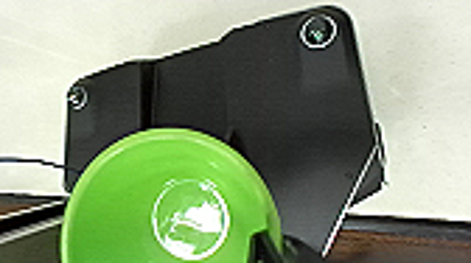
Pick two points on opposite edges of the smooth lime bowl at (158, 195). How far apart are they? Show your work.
Real size ≈ 12.1 cm
Edges: (71, 195), (270, 195)
Size in the image = 270 - 71 = 199 px
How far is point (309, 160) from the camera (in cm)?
39.0
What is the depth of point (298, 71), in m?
0.414
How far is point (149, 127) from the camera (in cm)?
54.6
